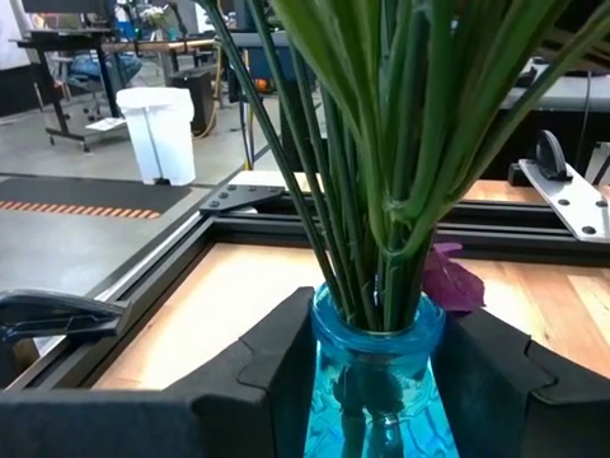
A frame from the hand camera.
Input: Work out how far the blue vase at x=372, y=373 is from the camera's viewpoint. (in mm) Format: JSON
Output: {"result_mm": 85}
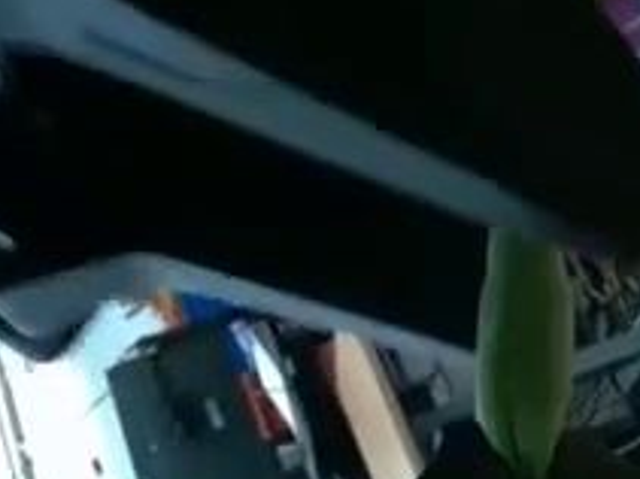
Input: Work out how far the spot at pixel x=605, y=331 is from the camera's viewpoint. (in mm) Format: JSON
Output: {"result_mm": 2967}
